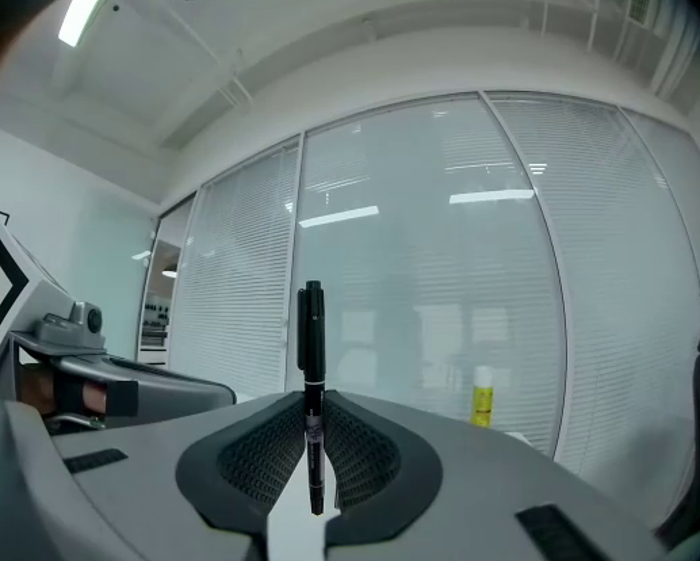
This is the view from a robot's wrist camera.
Of the spot at pixel [375, 241] and the black marker near [313, 377], which is a longer way from the camera?
Answer:
The spot at pixel [375, 241].
From where the camera sits, does the spot at pixel [473, 189] lie nearer than the spot at pixel [221, 202]? Answer yes or no.
Answer:
Yes.
Looking from the camera, how much further away is the spot at pixel [160, 320] than the spot at pixel [432, 218]? Say it as you would aloud.
Answer:
Seven hundred eighty millimetres.
What's the depth to the spot at pixel [260, 323]? Say it as you would aloud.
Answer:
Nine hundred thirteen millimetres.
What is the depth value of the spot at pixel [213, 335]? Say it as you would aloud.
Answer:
Nine hundred ninety-six millimetres.
Using depth, how far is the spot at pixel [221, 202] from the black marker near [313, 377]? Say it as you would aloud.
Answer:
One thousand six hundred fifty-six millimetres.
